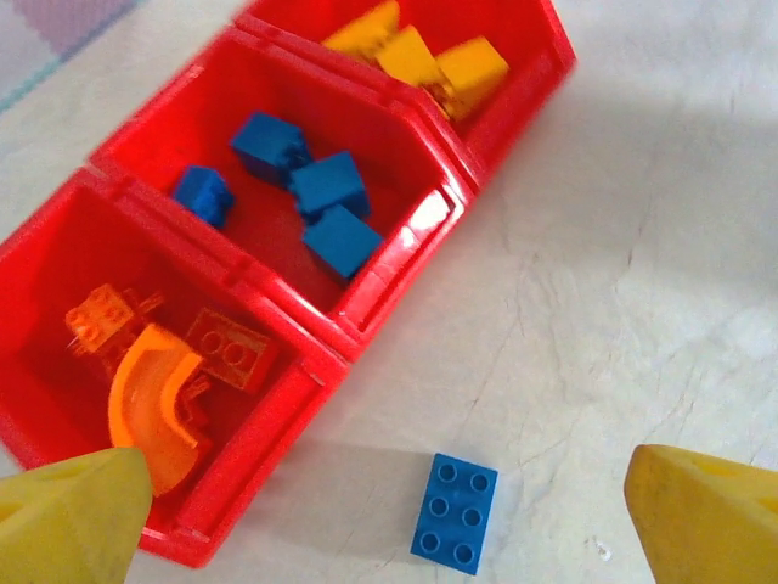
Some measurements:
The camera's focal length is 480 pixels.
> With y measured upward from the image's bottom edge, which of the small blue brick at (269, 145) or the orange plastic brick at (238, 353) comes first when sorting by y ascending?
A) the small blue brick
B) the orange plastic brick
B) the orange plastic brick
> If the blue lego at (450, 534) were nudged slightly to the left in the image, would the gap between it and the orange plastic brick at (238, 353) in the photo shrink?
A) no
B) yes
B) yes
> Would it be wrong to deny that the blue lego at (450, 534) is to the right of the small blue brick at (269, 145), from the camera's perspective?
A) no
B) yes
B) yes
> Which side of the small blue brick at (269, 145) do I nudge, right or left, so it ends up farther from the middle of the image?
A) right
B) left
A) right
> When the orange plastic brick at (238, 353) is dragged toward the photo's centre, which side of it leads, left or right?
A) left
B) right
B) right
